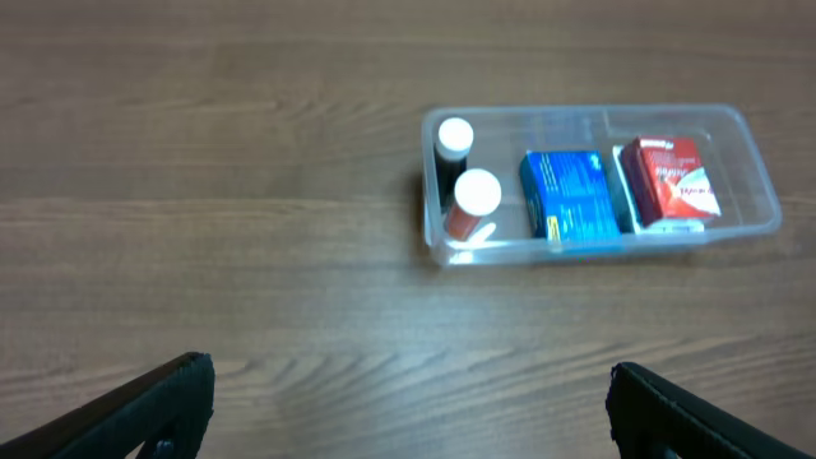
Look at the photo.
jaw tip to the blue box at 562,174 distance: 0.384 m
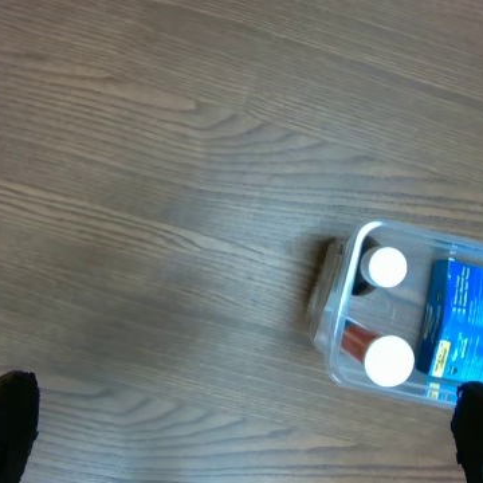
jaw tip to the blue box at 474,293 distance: 0.384 m
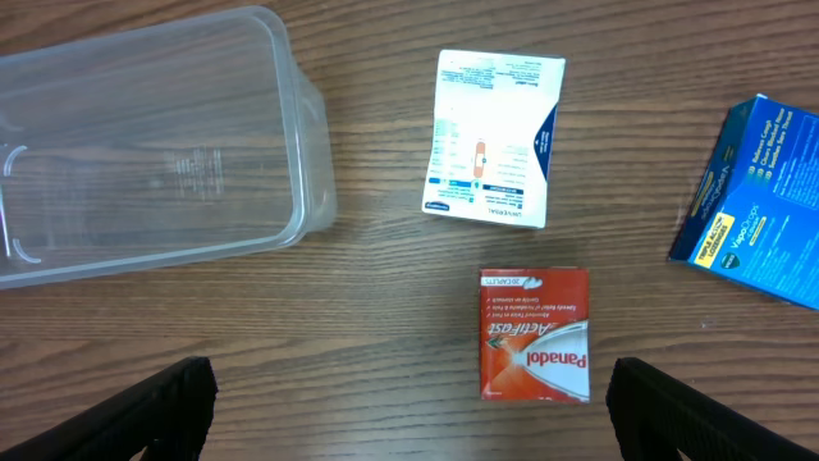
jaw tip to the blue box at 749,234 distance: 0.267 m
